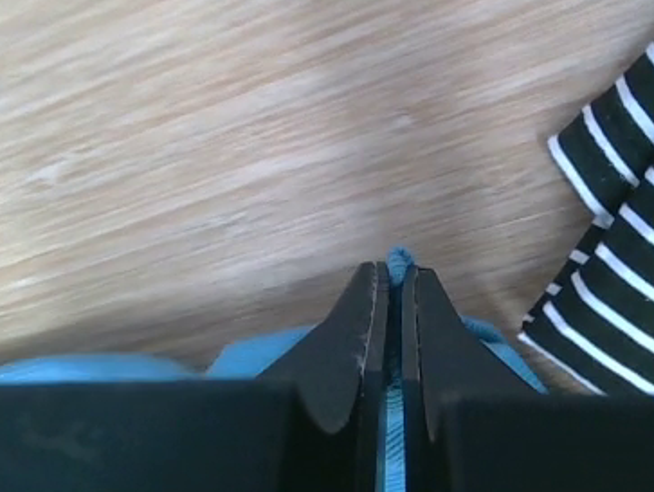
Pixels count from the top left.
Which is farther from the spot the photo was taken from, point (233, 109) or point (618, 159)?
Point (233, 109) lies farther out.
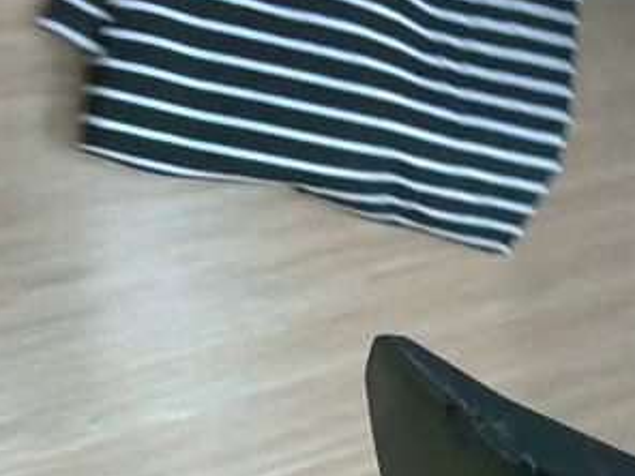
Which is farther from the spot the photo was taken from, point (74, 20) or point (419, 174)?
Point (419, 174) lies farther out.
